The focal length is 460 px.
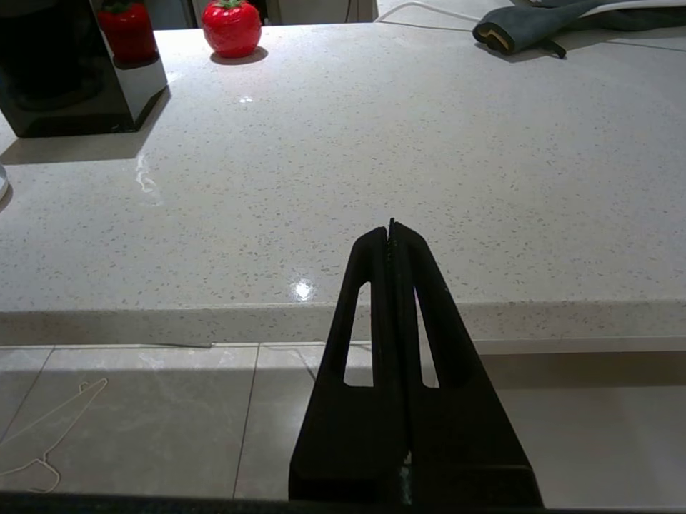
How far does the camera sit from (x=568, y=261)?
1.003 ft

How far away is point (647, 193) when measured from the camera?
356mm

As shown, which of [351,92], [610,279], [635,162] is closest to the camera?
[610,279]

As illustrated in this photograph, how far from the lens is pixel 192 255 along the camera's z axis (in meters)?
0.328

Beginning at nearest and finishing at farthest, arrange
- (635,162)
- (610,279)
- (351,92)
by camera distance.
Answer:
(610,279), (635,162), (351,92)

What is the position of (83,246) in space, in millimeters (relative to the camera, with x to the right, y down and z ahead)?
(-193, -8, 342)

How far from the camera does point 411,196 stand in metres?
0.362

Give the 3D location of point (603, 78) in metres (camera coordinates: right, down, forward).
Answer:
(0.293, -0.200, 0.499)

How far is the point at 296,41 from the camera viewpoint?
0.623 metres

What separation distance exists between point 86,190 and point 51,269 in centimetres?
9.9

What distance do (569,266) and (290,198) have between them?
213mm

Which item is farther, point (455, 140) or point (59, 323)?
point (455, 140)

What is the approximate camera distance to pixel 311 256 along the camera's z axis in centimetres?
32.0

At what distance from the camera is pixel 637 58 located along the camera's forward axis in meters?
0.533

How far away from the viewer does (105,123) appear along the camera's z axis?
0.466 m

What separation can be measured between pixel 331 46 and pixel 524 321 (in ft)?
1.530

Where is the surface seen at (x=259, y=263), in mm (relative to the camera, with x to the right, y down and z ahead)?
(-58, 5, 318)

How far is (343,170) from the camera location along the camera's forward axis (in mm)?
395

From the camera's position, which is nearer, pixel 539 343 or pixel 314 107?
pixel 539 343

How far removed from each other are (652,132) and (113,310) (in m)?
0.483

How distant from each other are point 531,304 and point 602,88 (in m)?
0.330

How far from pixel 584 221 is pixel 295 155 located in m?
0.247

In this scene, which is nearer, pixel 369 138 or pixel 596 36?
pixel 369 138
